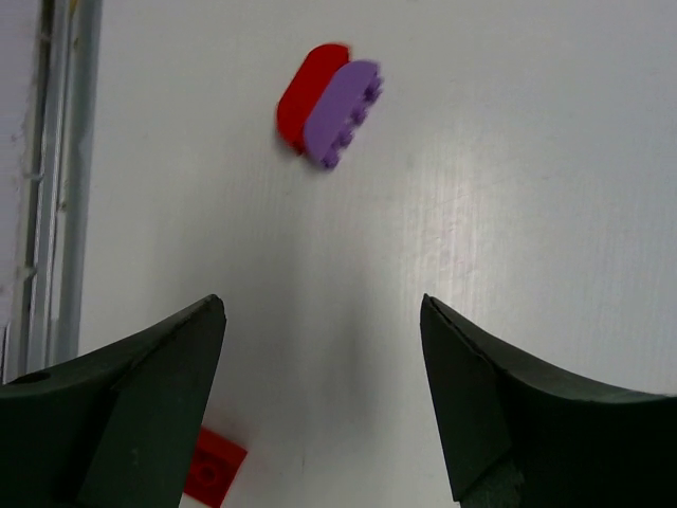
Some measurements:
If a laser dot intended for the purple lego at (353, 89) fell on the red lego at (217, 457), would the dot be off to the right or left of where it should be? left
For the red lego at (217, 457) to switch to the other side of the gripper, must it move right or left in the camera's view? right
